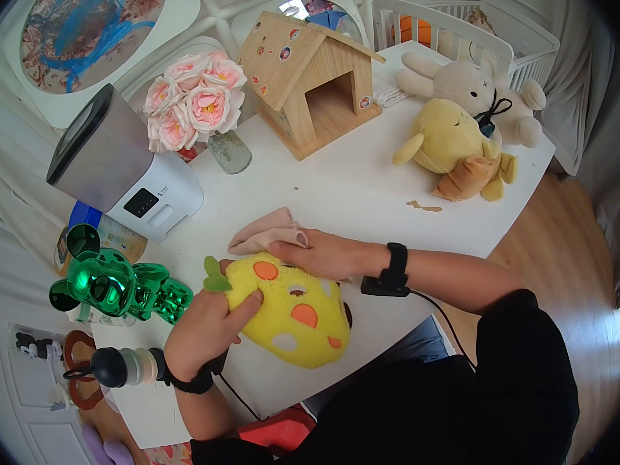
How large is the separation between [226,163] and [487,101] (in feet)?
1.886

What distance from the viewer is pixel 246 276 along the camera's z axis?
0.850ft

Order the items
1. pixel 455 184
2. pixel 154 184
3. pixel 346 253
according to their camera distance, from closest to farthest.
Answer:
1. pixel 346 253
2. pixel 455 184
3. pixel 154 184

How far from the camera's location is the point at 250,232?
0.325 meters

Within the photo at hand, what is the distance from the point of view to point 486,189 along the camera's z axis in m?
0.368

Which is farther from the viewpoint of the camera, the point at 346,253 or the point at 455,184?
the point at 455,184

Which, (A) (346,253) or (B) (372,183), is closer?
(A) (346,253)

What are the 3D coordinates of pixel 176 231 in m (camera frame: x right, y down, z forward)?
(-0.302, -0.002, 0.483)

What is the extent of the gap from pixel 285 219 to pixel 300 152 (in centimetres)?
22.2

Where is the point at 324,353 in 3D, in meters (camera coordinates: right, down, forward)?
(0.019, 0.149, 0.266)

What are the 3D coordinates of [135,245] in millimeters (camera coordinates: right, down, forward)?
(-408, 34, 450)

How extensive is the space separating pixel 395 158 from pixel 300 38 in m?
0.247

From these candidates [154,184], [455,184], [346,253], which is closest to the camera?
[346,253]

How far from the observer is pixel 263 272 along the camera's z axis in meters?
0.272

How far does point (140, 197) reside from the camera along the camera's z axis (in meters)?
0.361

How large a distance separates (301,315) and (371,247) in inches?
4.68

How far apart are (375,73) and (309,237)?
51.6cm

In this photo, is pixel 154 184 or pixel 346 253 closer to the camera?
pixel 346 253

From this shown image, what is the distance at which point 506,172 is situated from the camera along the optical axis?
1.058 ft

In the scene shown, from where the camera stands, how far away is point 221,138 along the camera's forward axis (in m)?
0.407

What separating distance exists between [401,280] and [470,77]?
17.12 inches

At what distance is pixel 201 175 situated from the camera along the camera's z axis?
1.703 ft

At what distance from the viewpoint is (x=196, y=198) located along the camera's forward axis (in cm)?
47.5
